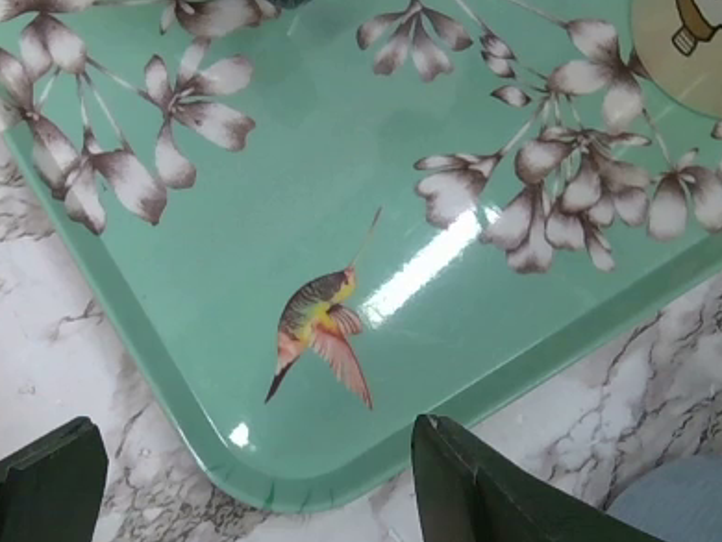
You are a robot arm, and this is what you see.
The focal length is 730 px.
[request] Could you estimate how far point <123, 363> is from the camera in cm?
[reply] 26.8
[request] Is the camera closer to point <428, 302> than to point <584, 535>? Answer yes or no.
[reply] no
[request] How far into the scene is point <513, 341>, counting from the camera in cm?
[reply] 28.1
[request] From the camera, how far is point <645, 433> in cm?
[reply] 28.2
